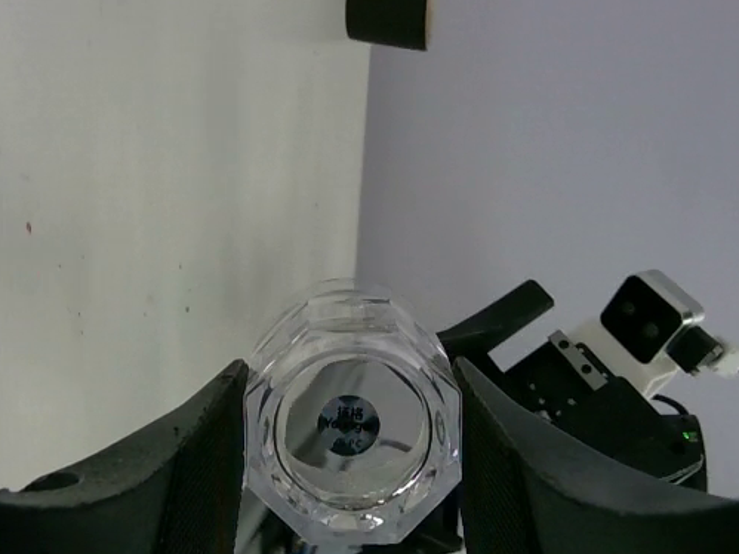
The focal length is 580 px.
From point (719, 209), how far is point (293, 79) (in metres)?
0.567

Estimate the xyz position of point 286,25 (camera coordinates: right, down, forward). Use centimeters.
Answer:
(-6.0, -18.2, 42.3)

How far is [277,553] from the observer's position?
1.578 feet

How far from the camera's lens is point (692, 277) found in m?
0.747

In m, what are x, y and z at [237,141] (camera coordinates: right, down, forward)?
(-0.081, -0.083, 0.356)

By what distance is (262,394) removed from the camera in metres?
0.126

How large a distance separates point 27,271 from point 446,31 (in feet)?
2.220

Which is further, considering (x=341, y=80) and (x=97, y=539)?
(x=341, y=80)

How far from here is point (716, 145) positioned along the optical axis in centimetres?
71.6

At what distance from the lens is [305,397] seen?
0.125m

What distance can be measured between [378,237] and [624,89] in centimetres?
36.0

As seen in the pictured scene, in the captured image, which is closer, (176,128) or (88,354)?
(88,354)

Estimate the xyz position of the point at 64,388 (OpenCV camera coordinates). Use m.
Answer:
(-0.117, 0.043, 0.216)

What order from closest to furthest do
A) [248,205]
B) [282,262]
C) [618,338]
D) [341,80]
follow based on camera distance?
[618,338]
[248,205]
[282,262]
[341,80]

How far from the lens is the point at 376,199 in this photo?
0.801 meters

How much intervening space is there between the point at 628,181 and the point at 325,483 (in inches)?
28.40

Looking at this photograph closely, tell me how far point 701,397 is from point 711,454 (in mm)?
81

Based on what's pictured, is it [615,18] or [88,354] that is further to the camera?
[615,18]

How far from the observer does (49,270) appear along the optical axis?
0.204 metres

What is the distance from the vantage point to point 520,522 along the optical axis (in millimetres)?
84

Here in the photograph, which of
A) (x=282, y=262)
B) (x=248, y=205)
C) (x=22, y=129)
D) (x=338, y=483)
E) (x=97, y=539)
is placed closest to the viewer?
(x=97, y=539)

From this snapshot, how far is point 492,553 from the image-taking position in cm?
10.1
